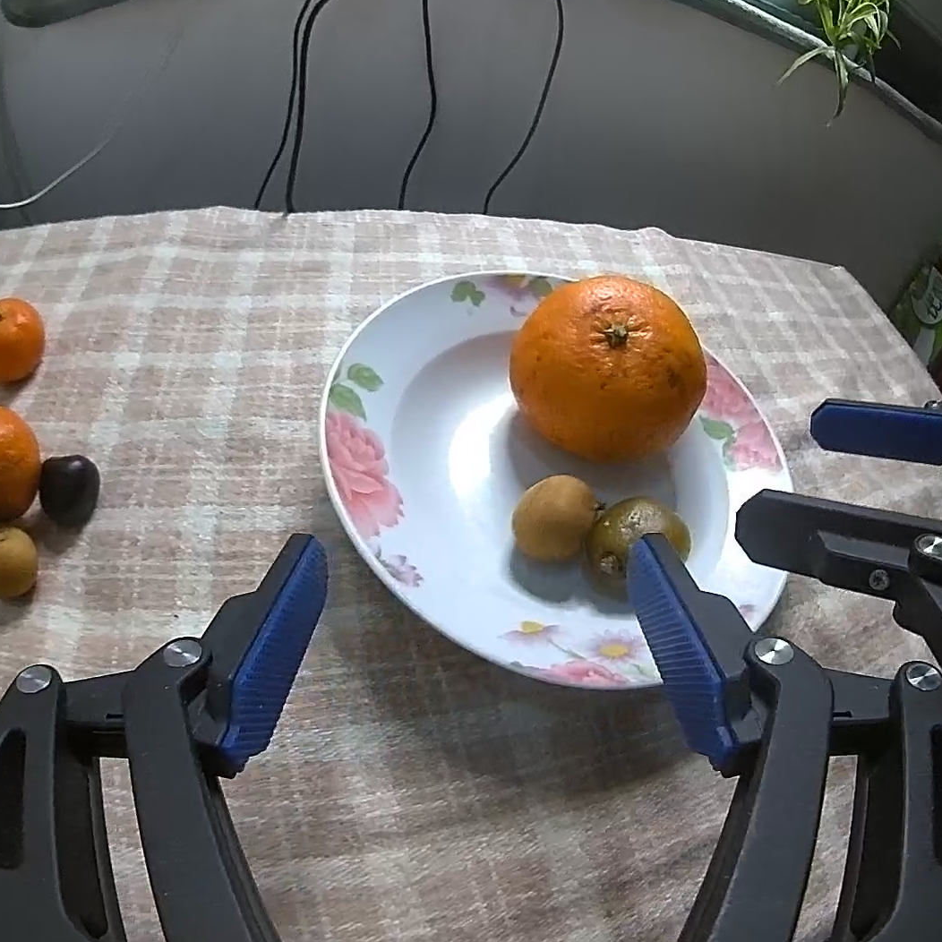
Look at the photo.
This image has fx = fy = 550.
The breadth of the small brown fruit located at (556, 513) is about 2.4 centimetres.
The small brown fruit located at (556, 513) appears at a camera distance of 16.6 centimetres.
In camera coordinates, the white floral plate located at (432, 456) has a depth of 19.6 centimetres.
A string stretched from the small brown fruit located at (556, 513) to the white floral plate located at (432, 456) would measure 5.2 centimetres.
